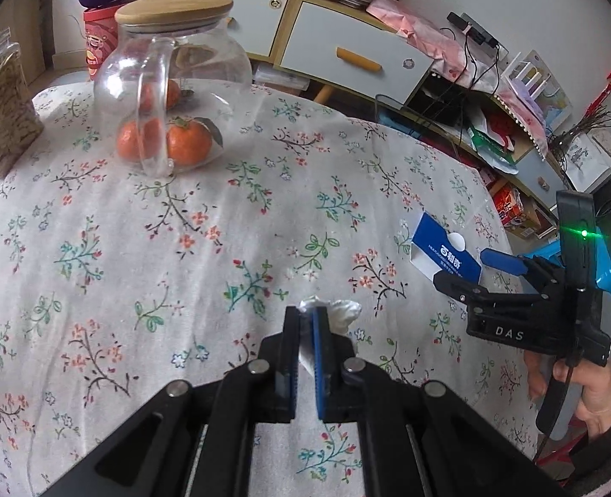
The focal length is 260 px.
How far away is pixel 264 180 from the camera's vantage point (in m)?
0.207

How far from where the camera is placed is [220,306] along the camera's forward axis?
0.152 meters

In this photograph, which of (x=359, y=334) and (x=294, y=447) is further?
(x=359, y=334)

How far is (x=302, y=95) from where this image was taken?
0.698 m

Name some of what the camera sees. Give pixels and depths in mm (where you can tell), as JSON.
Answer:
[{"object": "wooden lid", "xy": [174, 7]}, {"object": "round desk", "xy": [187, 246], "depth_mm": 161}, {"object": "crumpled white tissue", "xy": [340, 314], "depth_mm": 131}]

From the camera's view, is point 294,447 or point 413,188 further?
point 413,188

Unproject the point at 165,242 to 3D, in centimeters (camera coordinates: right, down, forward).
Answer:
(-9.4, -0.4, 15.7)

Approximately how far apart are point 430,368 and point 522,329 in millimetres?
86

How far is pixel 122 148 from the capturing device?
15.0cm

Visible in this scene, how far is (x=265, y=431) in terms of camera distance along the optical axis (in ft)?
0.418

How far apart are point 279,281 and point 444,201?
0.775 ft

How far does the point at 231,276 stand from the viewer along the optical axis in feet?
0.535

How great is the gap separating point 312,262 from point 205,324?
8.8cm

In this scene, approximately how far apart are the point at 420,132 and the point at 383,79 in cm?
28.0

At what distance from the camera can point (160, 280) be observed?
146 mm

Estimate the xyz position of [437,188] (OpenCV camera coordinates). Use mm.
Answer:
(166, -75, 295)

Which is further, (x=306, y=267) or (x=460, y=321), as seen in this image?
(x=460, y=321)

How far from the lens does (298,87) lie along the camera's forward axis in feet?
2.151
